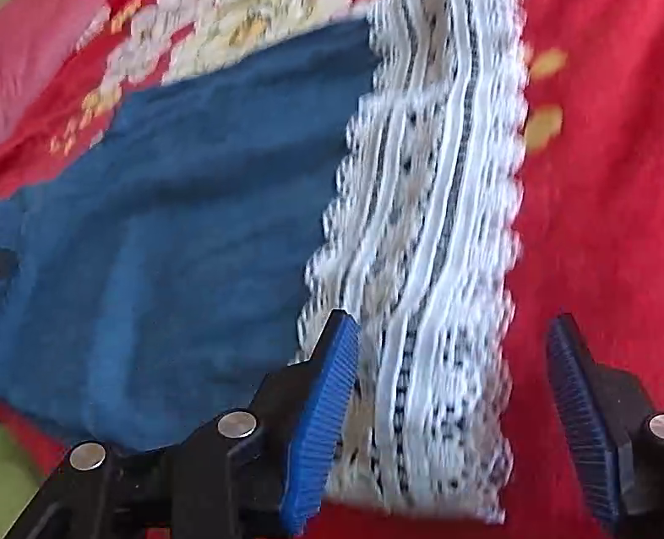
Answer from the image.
If I'm looking through this camera, how far away is the spot at pixel x=82, y=222? approximately 31.7 cm
Checking: how far is the spot at pixel x=652, y=43 from my camera right now? approximately 14.3 cm
Along the viewing direction, how far away is the spot at pixel x=55, y=422? approximately 25.2 cm
Estimate how far from the lens the spot at pixel x=533, y=2 is. approximately 19.3 cm
Judging from the image, how far is the spot at pixel x=289, y=498 from the spot at pixel x=55, y=422? approximately 23.9 cm
